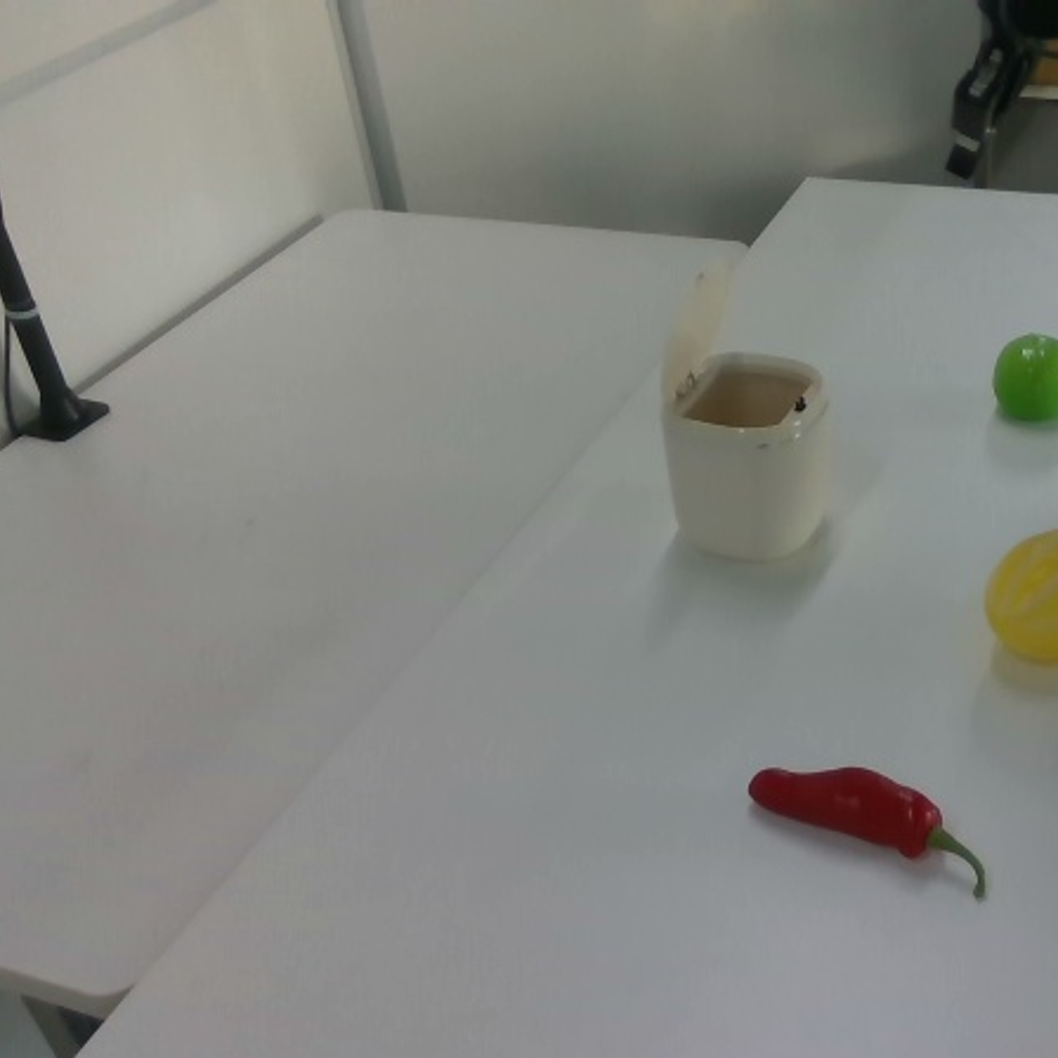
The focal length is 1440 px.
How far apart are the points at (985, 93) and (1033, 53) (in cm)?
6.8
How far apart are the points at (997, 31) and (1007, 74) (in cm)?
3.3
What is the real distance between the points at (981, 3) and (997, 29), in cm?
2.3
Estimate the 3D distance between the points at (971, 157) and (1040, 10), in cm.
13.1
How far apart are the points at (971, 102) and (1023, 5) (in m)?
0.071
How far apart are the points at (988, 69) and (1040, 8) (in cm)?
5.3
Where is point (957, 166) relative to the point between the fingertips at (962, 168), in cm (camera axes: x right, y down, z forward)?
-0.6, 0.2, -1.4
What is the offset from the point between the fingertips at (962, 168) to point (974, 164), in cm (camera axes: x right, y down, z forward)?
0.6, 0.1, -1.5
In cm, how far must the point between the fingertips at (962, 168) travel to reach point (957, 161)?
1.8
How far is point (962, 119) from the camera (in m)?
1.056
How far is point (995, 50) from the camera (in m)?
1.009
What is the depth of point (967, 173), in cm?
110.5
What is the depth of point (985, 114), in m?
1.022
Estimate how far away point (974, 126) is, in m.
1.054
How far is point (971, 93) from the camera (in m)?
1.009
